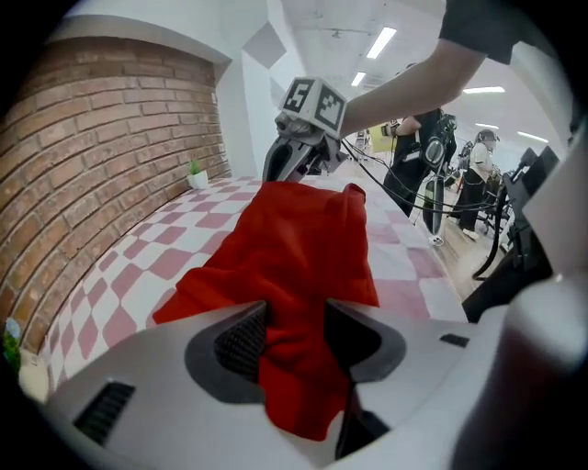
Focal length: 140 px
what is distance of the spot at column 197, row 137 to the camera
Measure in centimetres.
52.5 cm
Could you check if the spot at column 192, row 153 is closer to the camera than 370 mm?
no
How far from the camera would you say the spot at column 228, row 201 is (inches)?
15.0 in
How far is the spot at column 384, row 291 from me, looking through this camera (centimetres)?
14.6 cm
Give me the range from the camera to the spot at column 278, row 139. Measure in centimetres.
22.5 cm
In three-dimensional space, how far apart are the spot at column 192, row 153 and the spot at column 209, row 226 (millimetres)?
538 mm
